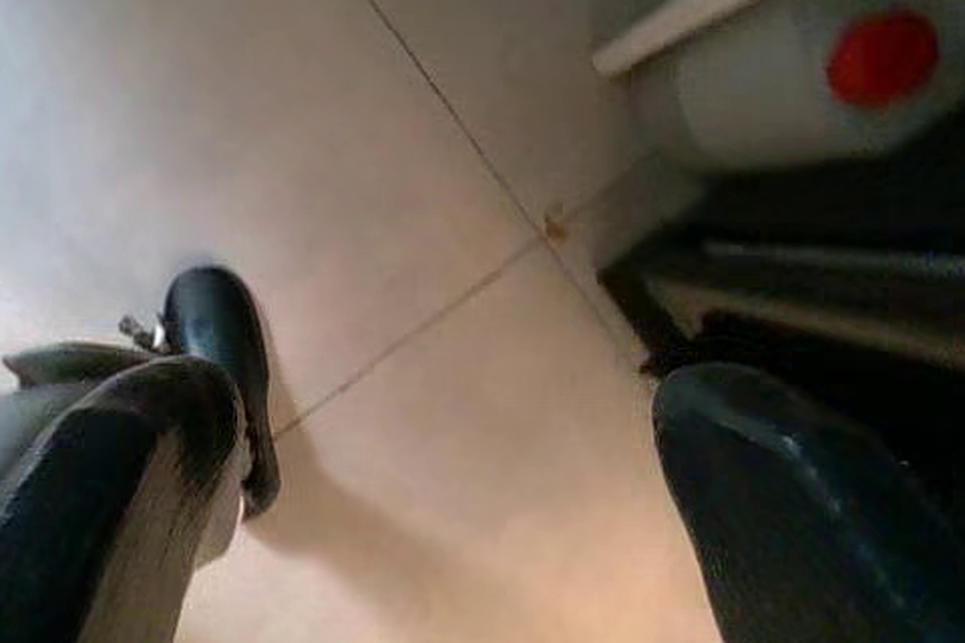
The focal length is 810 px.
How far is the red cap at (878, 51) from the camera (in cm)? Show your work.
Physical size ≈ 4.4 cm
Edges: (865, 21), (900, 100)
Size in pixels = sqrt((900 - 865)^2 + (100 - 21)^2) = 86 px
Depth = focal length * physical size / size in pixels = 810 * 4.4 / 86 = 41.4 cm
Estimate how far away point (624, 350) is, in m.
0.652
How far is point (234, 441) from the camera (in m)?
0.108
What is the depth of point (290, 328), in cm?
63.1
